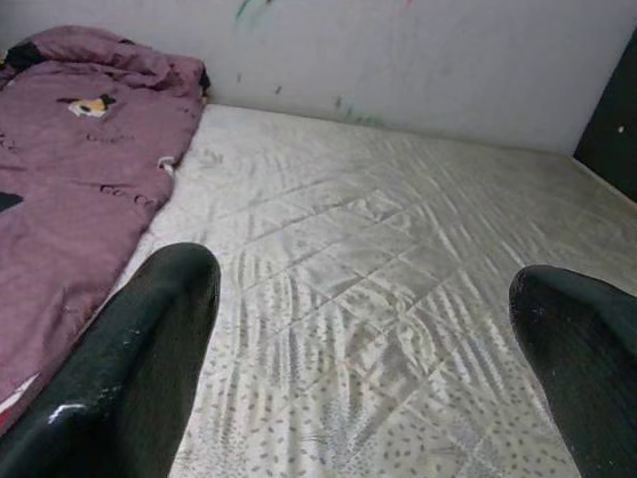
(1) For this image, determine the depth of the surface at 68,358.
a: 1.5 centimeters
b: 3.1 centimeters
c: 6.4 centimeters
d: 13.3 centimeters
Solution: c
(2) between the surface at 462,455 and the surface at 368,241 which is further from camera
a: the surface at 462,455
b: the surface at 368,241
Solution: b
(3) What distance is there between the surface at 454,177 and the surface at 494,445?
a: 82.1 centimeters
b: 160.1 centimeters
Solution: a
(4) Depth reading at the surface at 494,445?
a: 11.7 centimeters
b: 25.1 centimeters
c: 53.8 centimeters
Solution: c
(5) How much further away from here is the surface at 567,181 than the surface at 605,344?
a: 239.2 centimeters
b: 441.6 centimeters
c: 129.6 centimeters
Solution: c
